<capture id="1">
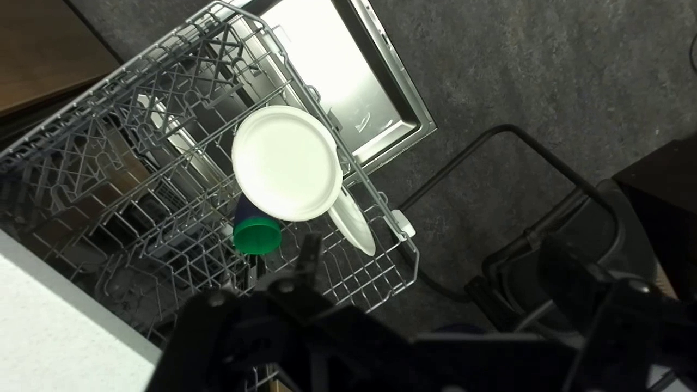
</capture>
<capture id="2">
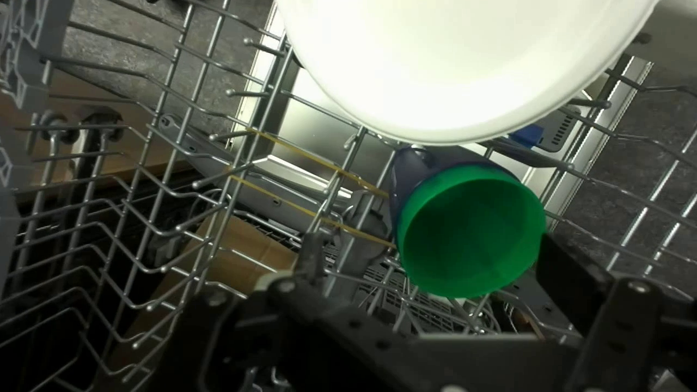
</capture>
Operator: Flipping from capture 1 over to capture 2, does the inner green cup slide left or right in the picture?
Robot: right
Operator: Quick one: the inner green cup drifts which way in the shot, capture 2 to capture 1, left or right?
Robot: left
